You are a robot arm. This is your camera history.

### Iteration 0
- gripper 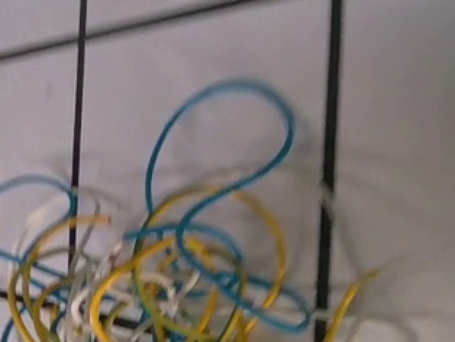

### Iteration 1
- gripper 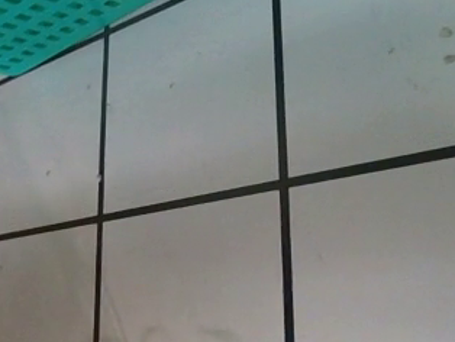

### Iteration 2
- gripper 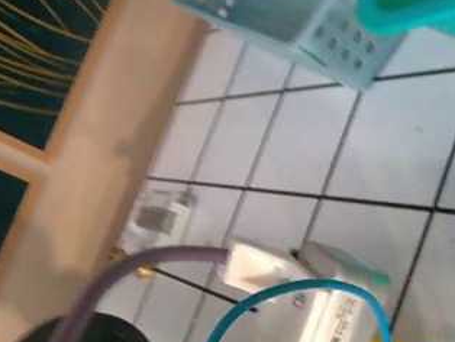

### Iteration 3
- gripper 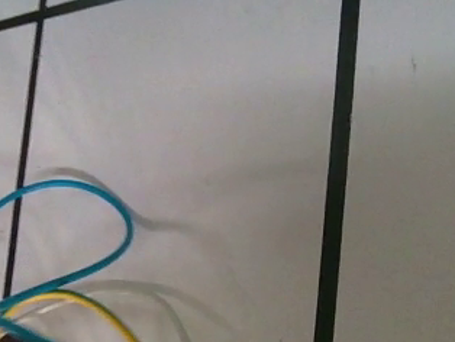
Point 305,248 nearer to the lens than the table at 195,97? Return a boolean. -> True
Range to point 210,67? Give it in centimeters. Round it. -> 14 cm.
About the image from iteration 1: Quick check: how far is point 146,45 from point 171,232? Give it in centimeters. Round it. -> 10 cm.
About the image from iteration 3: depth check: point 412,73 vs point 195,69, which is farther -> Point 195,69.
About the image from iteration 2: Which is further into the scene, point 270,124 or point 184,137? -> Point 184,137.
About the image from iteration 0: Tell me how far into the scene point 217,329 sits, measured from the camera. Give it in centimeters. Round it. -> 16 cm.
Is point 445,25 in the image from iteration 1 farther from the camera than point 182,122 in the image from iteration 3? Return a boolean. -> True
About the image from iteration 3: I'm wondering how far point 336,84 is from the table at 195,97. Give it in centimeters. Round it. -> 4 cm.
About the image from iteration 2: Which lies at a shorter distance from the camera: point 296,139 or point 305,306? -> Point 305,306.
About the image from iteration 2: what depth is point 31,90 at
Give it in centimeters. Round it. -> 70 cm.
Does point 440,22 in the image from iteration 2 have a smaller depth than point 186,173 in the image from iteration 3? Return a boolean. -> False
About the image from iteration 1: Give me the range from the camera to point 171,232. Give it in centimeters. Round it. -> 25 cm.
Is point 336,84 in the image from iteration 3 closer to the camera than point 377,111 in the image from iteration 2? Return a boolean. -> True
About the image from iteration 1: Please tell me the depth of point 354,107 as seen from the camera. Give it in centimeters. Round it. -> 21 cm.
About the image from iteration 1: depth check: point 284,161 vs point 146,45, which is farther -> Point 146,45.
